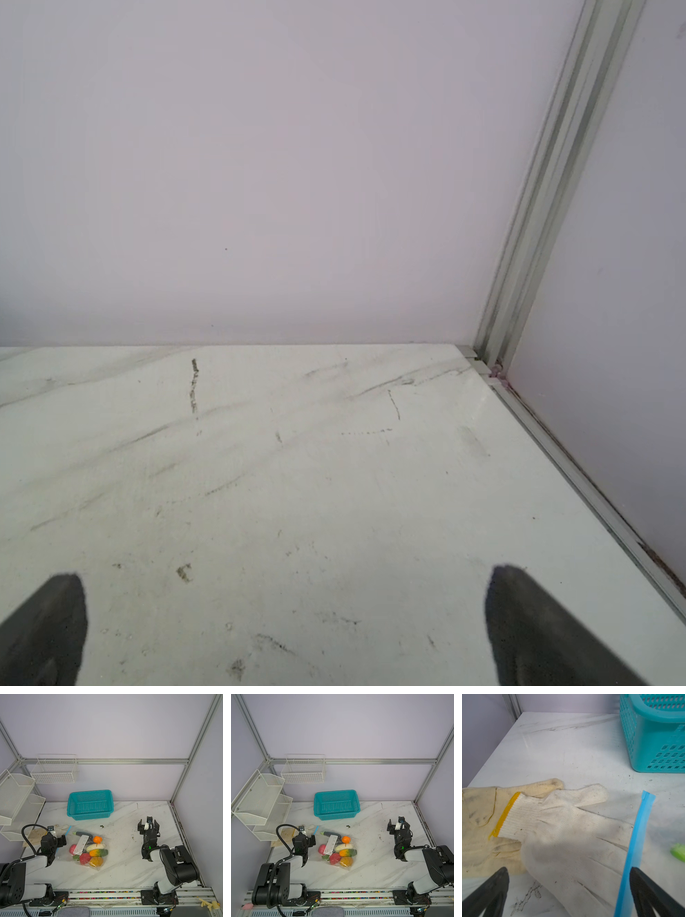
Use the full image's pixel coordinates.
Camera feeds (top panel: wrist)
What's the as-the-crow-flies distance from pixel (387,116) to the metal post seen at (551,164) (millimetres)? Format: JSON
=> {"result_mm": 162}
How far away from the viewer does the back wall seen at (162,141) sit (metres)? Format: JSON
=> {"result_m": 0.367}
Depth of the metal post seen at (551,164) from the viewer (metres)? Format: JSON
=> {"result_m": 0.456}
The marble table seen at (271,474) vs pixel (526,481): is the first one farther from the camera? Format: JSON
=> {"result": false}
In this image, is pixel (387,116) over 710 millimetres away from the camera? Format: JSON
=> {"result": false}
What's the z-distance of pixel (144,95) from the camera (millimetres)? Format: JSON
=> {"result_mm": 347}
